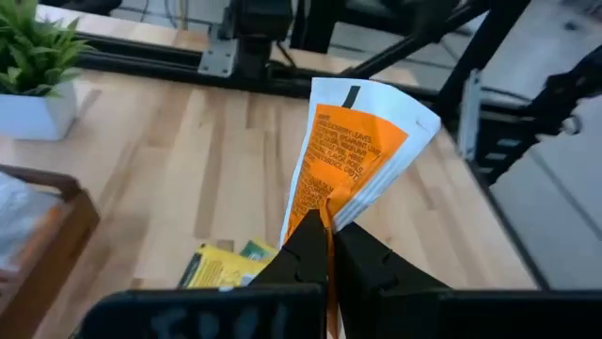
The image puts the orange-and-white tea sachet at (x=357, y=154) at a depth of 10 centimetres.
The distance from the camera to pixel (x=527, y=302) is 4 centimetres.
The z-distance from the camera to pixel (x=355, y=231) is 9 centimetres.
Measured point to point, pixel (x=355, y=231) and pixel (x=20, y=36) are 36 centimetres apart.
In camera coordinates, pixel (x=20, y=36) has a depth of 27 centimetres.
